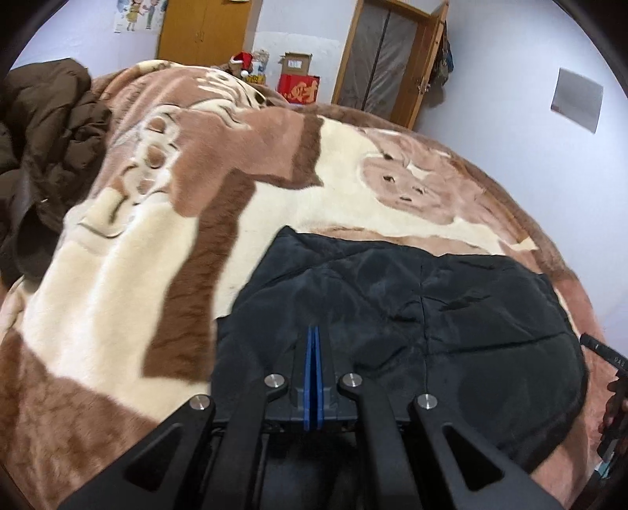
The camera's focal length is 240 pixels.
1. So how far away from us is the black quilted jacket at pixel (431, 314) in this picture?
Somewhere near 16.1 centimeters.
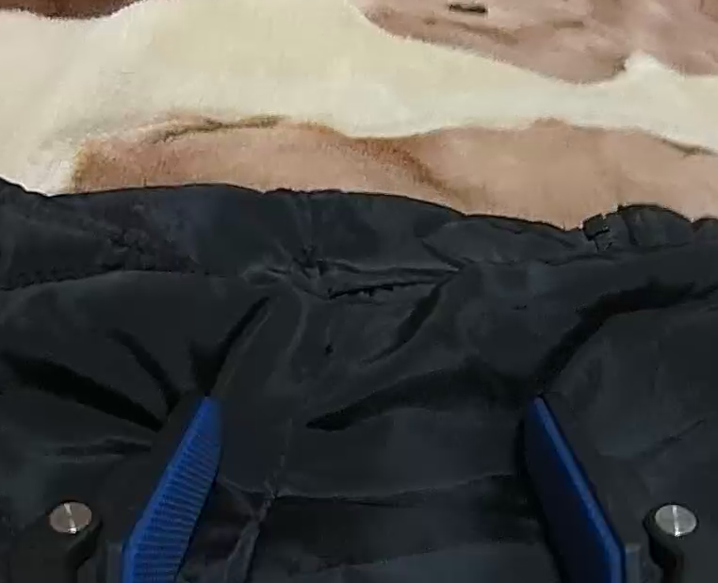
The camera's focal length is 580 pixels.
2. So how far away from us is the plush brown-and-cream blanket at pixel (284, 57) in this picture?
Somewhere near 29.0 centimeters.
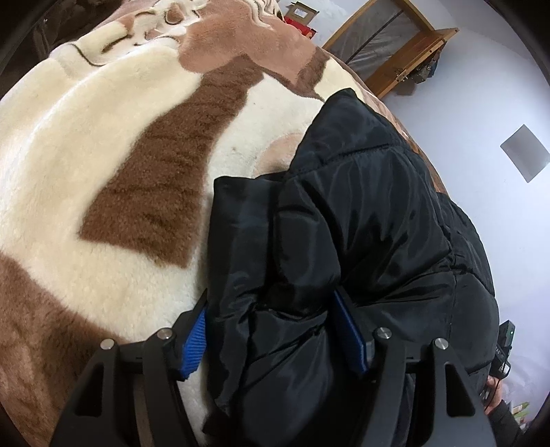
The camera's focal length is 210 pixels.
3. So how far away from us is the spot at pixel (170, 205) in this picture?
Somewhere near 11.1 centimeters.
